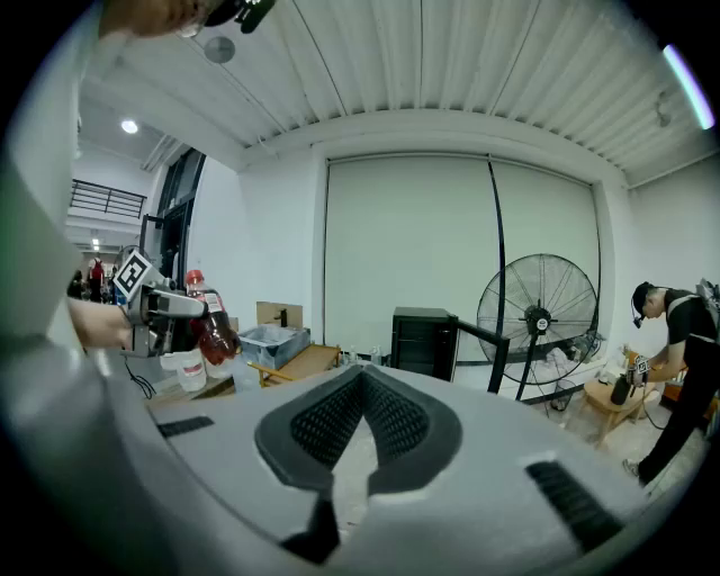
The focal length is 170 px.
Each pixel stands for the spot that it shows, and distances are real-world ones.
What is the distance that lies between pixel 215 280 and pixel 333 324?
1781 mm

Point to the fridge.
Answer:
(423,342)

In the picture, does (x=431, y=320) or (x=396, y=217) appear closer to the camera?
(x=431, y=320)

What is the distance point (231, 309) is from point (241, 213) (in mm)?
1232

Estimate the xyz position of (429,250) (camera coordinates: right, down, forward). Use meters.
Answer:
(0.640, -0.320, 1.513)

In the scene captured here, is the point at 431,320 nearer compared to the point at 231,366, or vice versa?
the point at 431,320

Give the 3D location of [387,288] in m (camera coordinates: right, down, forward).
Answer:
(0.253, 0.041, 1.608)

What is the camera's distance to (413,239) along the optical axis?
154.5 cm

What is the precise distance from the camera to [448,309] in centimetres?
148.0

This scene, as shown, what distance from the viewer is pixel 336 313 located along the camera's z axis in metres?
1.733

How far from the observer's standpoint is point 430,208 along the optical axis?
1500 mm

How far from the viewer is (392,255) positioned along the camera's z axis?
159.4 centimetres

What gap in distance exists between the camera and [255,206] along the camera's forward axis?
1.719 meters

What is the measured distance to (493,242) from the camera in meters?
1.366

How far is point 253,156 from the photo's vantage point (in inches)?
64.53

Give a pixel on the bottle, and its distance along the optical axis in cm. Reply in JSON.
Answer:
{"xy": [208, 322], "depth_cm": 21.1}

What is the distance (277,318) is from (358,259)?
98.3cm

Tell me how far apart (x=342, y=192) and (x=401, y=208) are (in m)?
0.657

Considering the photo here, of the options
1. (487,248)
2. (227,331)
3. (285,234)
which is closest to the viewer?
(227,331)
